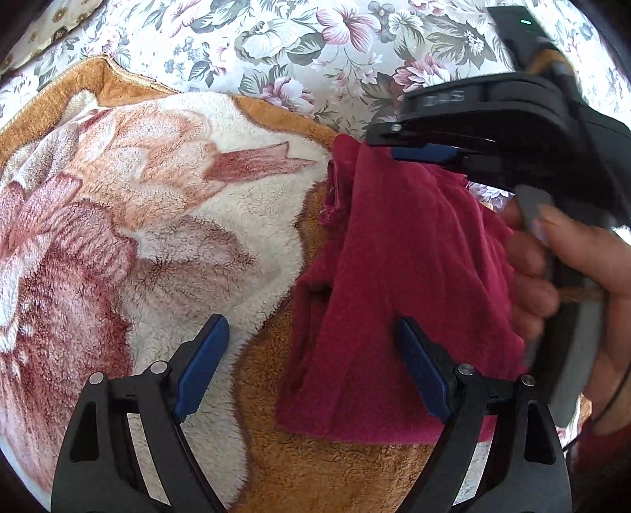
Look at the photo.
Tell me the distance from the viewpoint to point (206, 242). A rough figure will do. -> Point (206, 242) has a depth from the camera of 13 cm.
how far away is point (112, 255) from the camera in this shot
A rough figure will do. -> The distance from the camera to point (112, 255) comes out to 10 cm.
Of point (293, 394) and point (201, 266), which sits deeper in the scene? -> Of point (293, 394) and point (201, 266), the one with the larger depth is point (201, 266).
